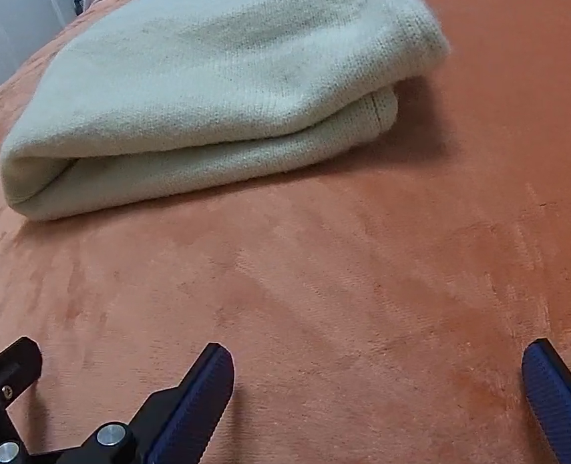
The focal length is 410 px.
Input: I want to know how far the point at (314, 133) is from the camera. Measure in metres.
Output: 0.175 metres
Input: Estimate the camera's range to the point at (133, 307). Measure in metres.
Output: 0.176 metres
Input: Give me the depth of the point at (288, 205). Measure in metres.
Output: 0.181 metres
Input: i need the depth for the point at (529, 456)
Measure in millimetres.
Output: 95 millimetres
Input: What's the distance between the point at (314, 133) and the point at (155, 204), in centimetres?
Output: 9.0 centimetres
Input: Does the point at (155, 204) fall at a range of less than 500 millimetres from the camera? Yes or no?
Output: yes
